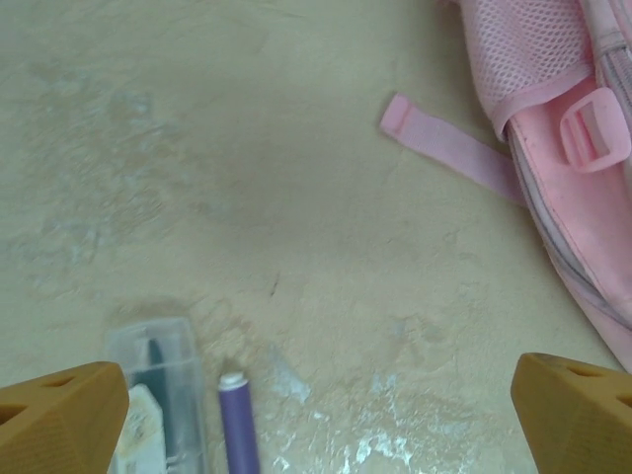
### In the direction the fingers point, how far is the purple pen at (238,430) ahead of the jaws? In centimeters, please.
6.1 centimeters.

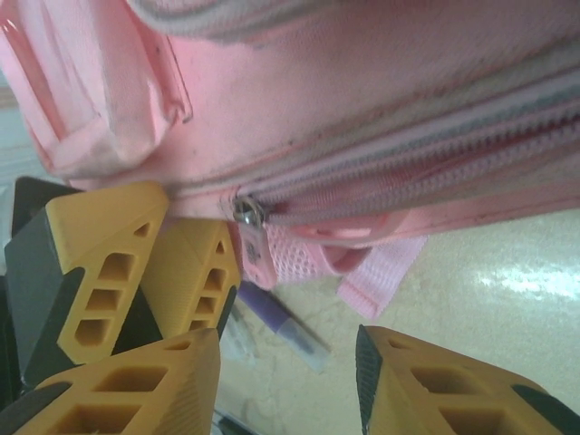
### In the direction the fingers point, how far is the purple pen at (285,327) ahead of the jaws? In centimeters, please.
11.3 centimeters.

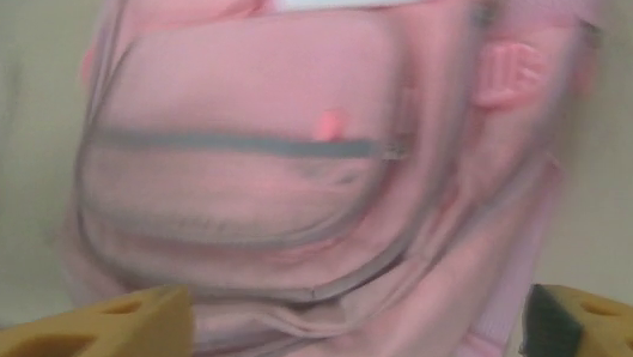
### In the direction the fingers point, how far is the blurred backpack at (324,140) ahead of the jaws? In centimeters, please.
15.4 centimeters.

